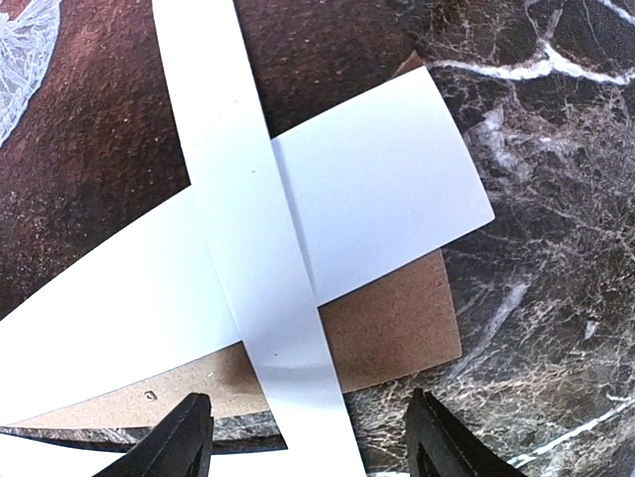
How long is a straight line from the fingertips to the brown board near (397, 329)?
1.4 inches.
